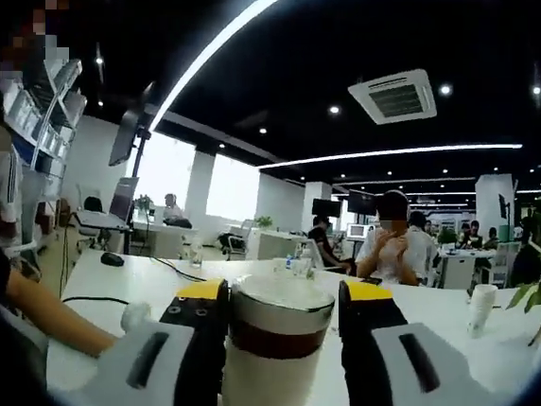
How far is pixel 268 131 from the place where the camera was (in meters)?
3.930

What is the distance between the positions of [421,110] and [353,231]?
2090 millimetres

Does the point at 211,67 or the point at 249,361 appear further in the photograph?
the point at 211,67

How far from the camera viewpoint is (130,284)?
0.442 meters

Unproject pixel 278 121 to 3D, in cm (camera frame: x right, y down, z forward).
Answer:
(14.1, -151.5, 350.3)

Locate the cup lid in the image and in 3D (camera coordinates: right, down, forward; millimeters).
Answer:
(281, 305), at (4, 46, 81)

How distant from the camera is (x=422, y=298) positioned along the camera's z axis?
1.831ft

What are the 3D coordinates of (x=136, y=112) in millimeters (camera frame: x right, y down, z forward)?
(-650, -421, 724)

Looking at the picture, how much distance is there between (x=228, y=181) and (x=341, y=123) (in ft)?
10.384

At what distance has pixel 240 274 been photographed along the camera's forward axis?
84.6 cm

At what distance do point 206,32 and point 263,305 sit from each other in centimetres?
262.4

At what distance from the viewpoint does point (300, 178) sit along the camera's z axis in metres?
5.690

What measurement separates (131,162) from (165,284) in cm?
405.9

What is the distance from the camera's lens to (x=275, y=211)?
553.2 cm

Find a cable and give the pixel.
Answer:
(91, 298)

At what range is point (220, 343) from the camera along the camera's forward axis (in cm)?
7.2

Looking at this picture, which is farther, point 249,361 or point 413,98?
point 413,98

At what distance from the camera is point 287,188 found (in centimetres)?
580.8

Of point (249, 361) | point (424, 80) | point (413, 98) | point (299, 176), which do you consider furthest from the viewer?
point (299, 176)
